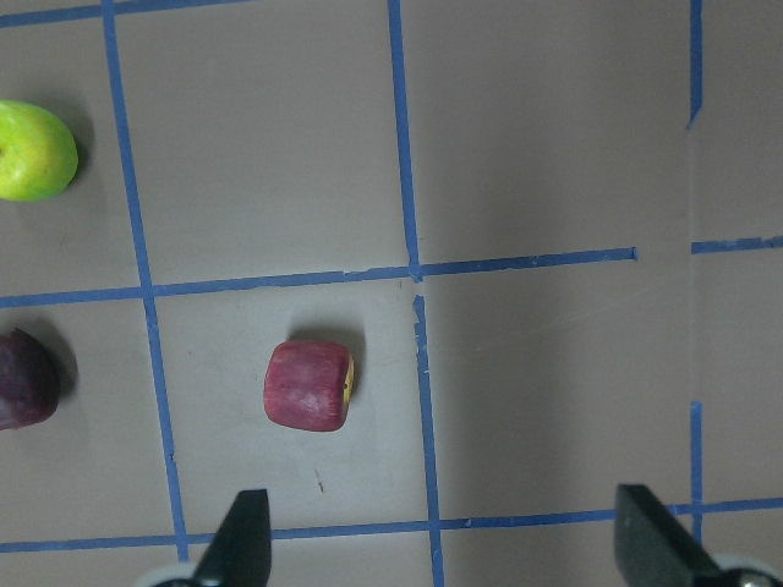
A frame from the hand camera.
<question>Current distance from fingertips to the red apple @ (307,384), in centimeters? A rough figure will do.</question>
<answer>30 centimeters</answer>
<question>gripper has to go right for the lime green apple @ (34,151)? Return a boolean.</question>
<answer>false</answer>
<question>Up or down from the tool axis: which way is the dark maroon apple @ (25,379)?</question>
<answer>down</answer>
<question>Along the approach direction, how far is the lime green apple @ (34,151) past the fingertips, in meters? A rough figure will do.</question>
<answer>0.29 meters</answer>
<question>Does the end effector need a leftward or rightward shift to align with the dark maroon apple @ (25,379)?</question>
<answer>left</answer>
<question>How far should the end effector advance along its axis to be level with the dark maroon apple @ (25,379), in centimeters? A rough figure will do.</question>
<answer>31 centimeters</answer>
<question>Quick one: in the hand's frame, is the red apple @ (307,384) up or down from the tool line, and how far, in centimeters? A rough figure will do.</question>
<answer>4 centimeters down</answer>
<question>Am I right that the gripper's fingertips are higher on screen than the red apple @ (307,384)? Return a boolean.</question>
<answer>false</answer>
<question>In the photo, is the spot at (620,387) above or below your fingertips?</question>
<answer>above</answer>
